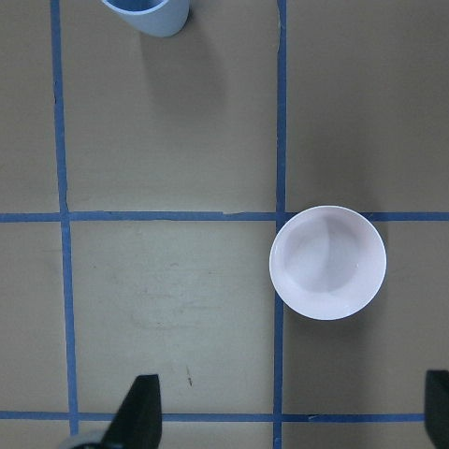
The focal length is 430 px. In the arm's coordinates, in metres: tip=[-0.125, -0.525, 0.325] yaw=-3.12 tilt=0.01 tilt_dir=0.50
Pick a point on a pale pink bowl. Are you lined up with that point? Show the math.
Pale pink bowl: at (328, 262)
Where the gripper would land: (270, 248)
Gap right in the image ≈ 0.067 m
Gap up in the image ≈ -0.020 m
Image right, in the arm's axes = (cos(yaw), sin(yaw)) = (cos(-3.12), sin(-3.12)) = (-1.000, -0.022)
Image up, in the arm's axes = (-sin(yaw), cos(yaw)) = (0.022, -1.000)
Move = gap right * image right + gap up * image up = 0.067 * (-1.000, -0.022) + (-0.020) * (0.022, -1.000) = (-0.067, 0.019) m
New position = tip + move = (-0.125, -0.525) + (-0.067, 0.019) = (-0.192, -0.506) m
Distance to move = sqrt((-0.067)^2 + 0.019^2) = 0.070 m
Lined up (within 0.02 m)? 0.070 >= 0.02, so no
